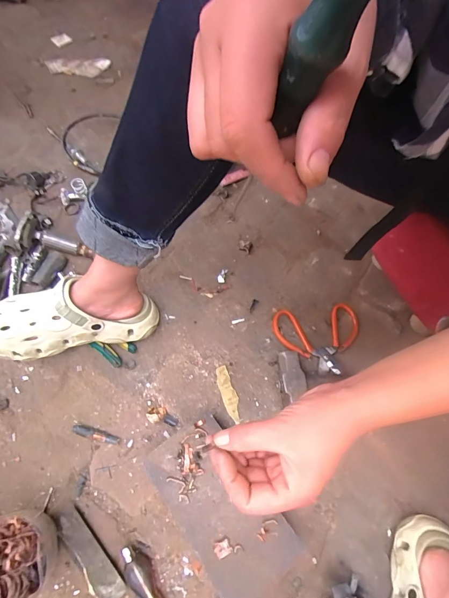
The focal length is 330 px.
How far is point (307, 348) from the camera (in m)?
0.620
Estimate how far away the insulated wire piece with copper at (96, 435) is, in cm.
52.4
